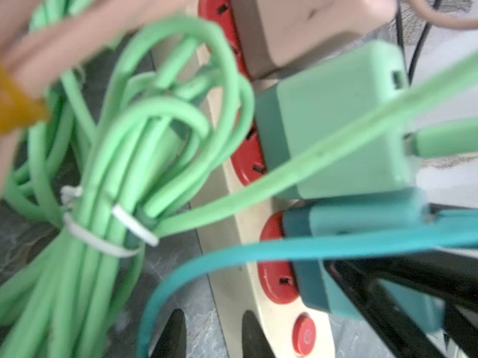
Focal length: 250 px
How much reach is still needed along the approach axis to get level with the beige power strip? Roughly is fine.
13 mm

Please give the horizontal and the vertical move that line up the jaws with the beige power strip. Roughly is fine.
9 mm to the right, 2 mm up

